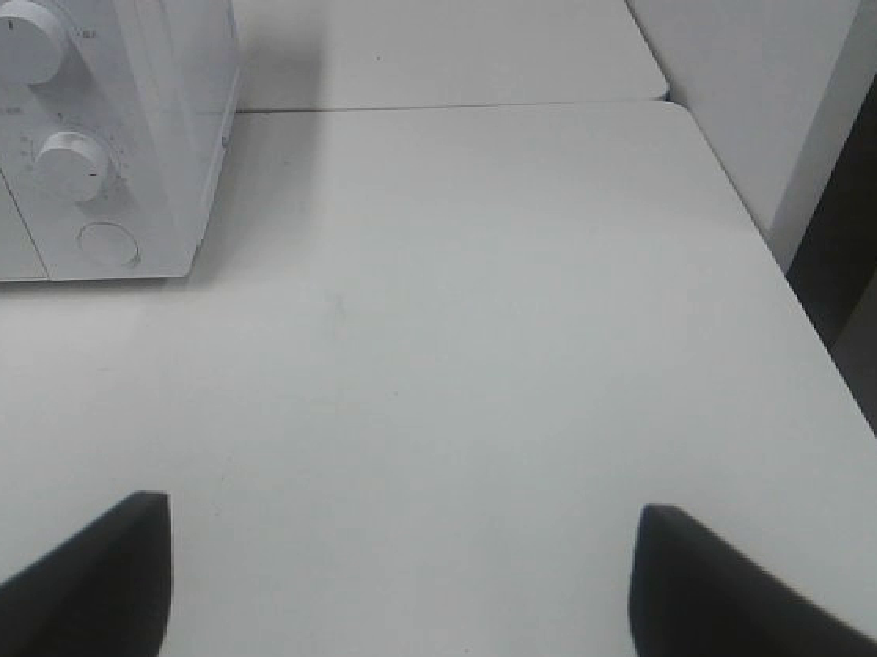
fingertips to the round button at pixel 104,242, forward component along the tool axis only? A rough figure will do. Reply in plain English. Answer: The round button at pixel 104,242: 0.39 metres.
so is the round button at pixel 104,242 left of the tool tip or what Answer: yes
